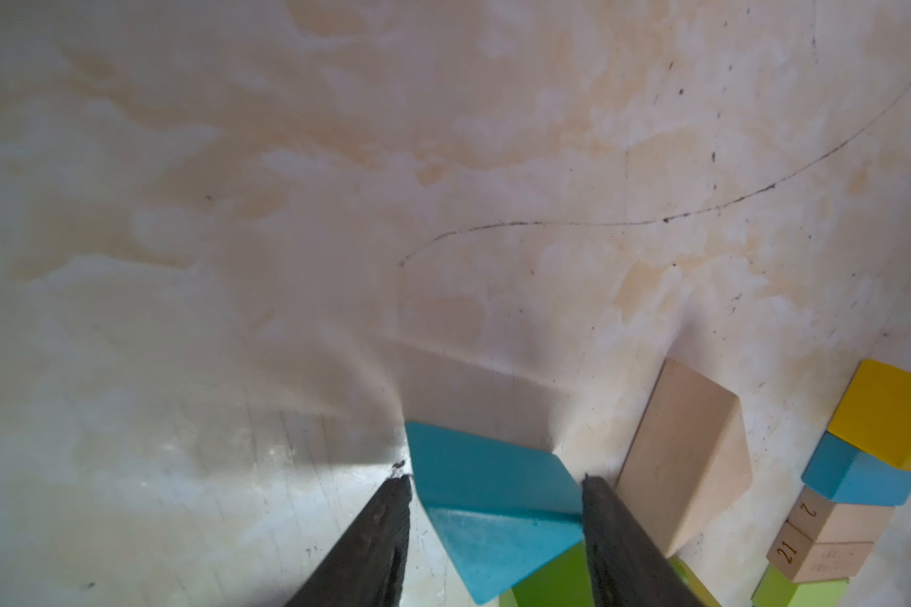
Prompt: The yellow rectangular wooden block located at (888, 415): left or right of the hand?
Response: Right.

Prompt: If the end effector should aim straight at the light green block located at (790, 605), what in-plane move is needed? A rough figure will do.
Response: Right by 17 centimetres, then down by 15 centimetres.

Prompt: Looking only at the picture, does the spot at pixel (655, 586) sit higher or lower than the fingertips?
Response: Lower.

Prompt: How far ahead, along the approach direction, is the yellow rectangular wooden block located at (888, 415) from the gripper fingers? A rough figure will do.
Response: 7 centimetres.

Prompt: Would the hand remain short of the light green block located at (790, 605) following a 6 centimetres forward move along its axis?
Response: No.

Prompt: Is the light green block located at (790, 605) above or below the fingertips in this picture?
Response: Below.

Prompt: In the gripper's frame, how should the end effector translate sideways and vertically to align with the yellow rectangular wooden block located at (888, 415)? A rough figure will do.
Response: Right by 20 centimetres, then down by 4 centimetres.

